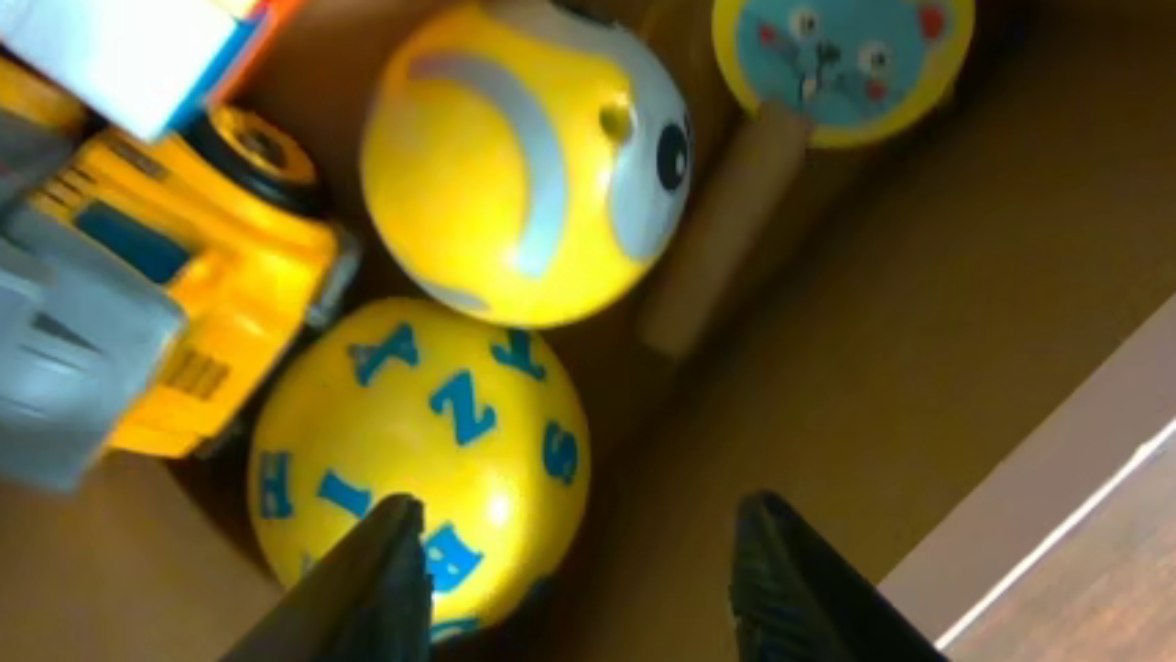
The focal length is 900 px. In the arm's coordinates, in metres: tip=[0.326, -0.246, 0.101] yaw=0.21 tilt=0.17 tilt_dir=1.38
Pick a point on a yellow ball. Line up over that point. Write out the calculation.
Yellow ball: pixel (424, 410)
Going straight down, the gripper lands at: (559, 323)
Offset right in the image ≈ -0.023 m
Offset up in the image ≈ -0.015 m
Image right, in the arm's axes = (cos(yaw), sin(yaw)) = (cos(0.21), sin(0.21)) = (0.978, 0.208)
Image up, in the arm's axes = (-sin(yaw), cos(yaw)) = (-0.208, 0.978)
Move = offset right × image right + offset up × image up = -0.023 × (0.978, 0.208) + (-0.015) × (-0.208, 0.978) = (-0.019, -0.019) m
Target = tip + move = (0.326, -0.246) + (-0.019, -0.019) = (0.307, -0.265) m
Distance to move = √((-0.019)² + (-0.019)²) = 0.027 m
Lined up to begin with (within 0.02 m)? 0.027 ≥ 0.02, so no
